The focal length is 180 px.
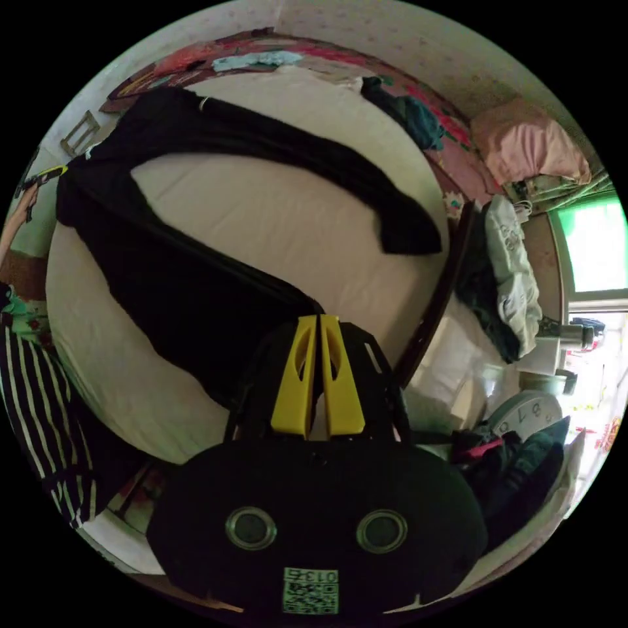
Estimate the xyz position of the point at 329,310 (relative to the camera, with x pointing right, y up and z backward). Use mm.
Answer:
(22, 16, -306)

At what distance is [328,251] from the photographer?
1.002 feet

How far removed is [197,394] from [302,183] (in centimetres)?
43.2

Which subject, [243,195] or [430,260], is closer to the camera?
[243,195]

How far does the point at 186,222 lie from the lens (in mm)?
253

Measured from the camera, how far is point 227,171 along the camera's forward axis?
264 mm

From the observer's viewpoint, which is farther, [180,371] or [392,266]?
[392,266]

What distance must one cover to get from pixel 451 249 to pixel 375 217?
0.229 meters

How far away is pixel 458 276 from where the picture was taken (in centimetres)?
29.4

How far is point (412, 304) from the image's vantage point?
1.131 ft

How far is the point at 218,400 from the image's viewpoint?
0.273 m

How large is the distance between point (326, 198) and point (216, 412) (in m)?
0.443

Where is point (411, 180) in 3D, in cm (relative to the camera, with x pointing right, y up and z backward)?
(24.4, 35.3, -35.0)

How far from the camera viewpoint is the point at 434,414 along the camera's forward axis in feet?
0.968

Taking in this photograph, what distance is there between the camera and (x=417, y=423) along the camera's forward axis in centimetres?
28.2

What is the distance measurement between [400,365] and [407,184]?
42.8 centimetres

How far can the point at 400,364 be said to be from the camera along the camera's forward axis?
0.331m

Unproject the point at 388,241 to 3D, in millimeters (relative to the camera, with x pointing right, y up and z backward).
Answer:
(142, 154, -324)

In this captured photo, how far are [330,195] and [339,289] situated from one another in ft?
0.610

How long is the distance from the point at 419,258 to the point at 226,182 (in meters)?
0.421
